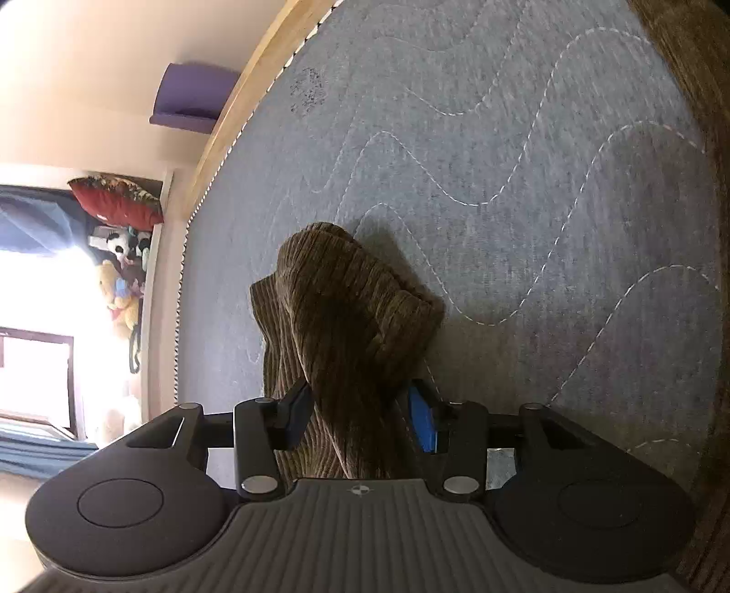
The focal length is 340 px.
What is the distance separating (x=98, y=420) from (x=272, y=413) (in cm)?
135.8

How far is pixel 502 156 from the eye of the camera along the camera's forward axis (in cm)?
15.7

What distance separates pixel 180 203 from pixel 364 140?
3.616 ft

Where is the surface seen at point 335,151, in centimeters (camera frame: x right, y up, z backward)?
(-2.2, 13.9, -29.7)

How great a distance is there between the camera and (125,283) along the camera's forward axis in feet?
3.691

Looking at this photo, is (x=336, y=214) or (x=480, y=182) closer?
(x=480, y=182)

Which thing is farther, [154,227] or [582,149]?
[154,227]

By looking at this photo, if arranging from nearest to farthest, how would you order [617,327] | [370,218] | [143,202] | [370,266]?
1. [617,327]
2. [370,266]
3. [370,218]
4. [143,202]

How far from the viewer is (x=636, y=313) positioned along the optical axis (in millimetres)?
97

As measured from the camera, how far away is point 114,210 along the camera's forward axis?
0.995 m

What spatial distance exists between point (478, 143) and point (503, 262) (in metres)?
0.070

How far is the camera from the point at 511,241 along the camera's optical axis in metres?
0.151

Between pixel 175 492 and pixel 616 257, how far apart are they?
0.155 meters

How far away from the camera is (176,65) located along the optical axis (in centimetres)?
72.7

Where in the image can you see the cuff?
[338,315]

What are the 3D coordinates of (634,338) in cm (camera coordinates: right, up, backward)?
(10.0, -1.3, -9.7)

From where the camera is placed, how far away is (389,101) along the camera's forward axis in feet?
0.780

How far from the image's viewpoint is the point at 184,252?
3.674 feet
